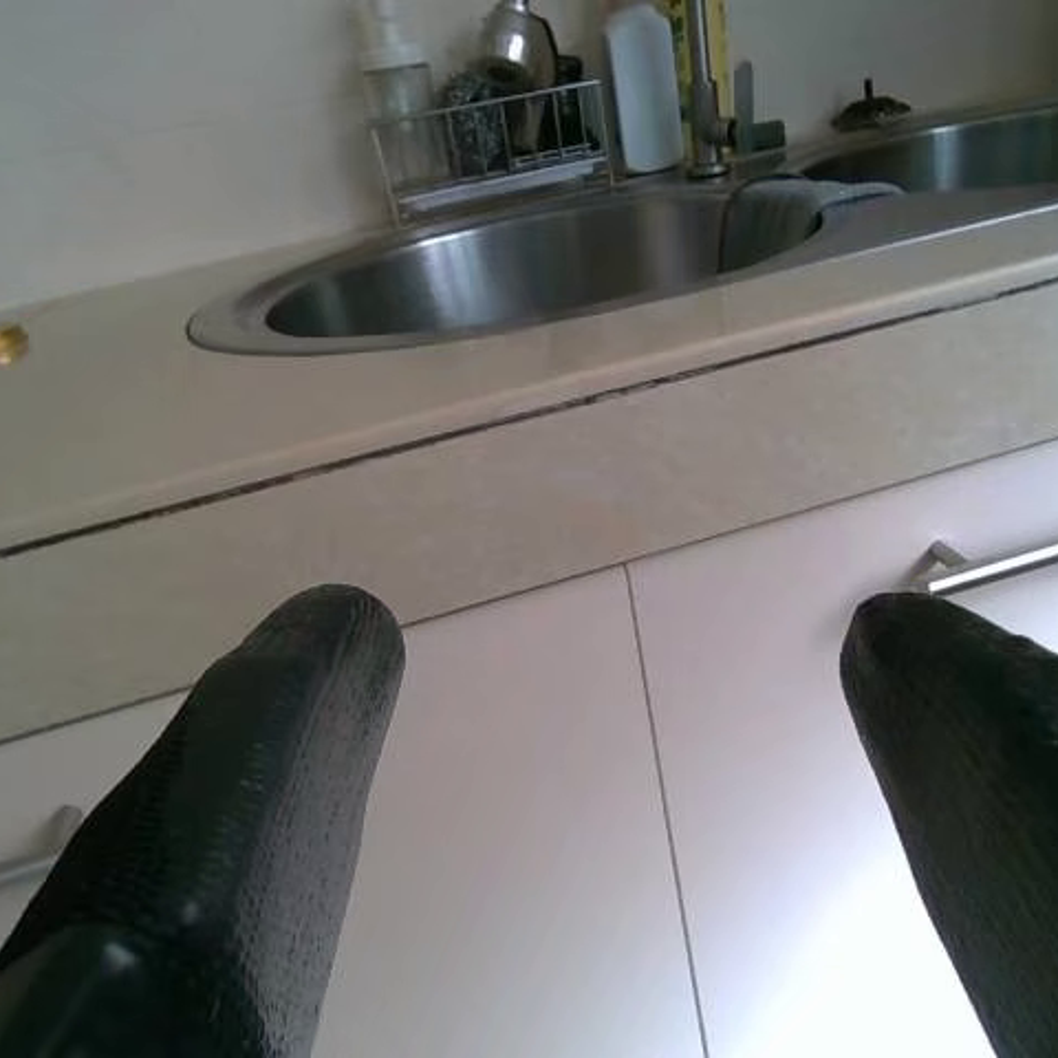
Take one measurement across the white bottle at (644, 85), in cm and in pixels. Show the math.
Real size ≈ 5.8 cm
Edges: (613, 90), (676, 81)
Apparent size = √((676 - 613)² + (90 - 81)²) = 64 px
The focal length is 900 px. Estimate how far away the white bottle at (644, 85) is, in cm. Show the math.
Distance = focal length × real size / apparent size = 900 × 5.8 / 64 = 81.6 cm
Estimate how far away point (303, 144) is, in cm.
79.5
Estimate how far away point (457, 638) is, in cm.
37.1
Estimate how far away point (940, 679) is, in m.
0.082
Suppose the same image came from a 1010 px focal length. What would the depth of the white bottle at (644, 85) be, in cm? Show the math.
Distance = focal length × real size / apparent size = 1010 × 5.8 / 64 = 91.5 cm
